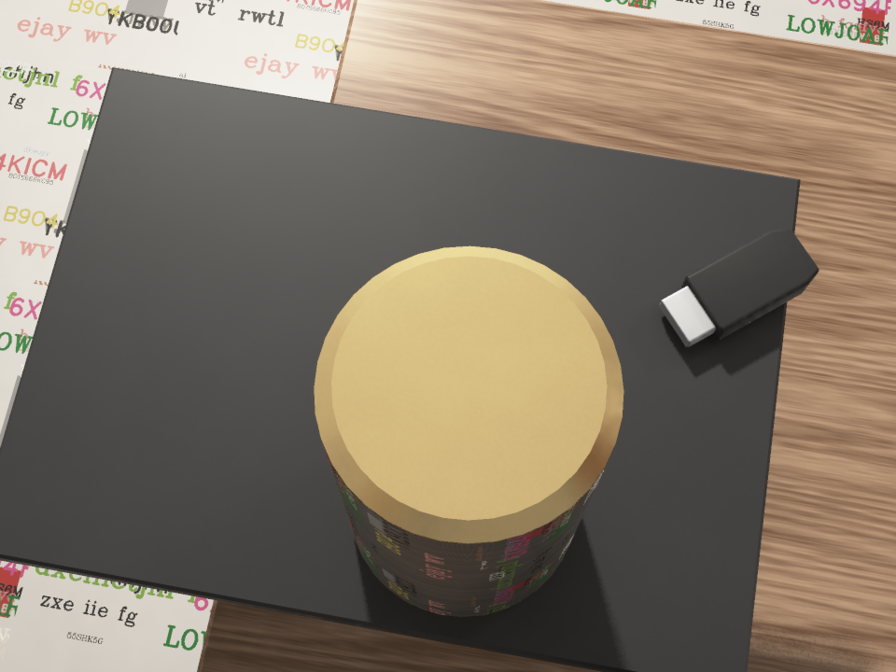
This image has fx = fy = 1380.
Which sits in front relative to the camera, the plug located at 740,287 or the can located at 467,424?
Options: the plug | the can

the can

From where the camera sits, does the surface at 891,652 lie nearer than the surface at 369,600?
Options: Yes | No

No

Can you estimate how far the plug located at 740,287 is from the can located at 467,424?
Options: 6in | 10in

6in

